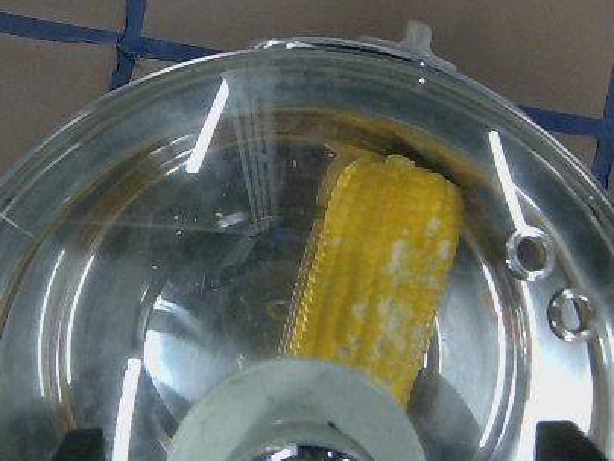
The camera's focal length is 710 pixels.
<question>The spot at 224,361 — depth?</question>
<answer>30.3 cm or so.</answer>
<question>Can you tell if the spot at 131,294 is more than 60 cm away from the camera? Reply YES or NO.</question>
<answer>NO</answer>
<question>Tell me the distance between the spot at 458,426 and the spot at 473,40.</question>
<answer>Just about 18.1 cm.</answer>
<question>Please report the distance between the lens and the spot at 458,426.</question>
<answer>Looks like 29.0 cm.</answer>
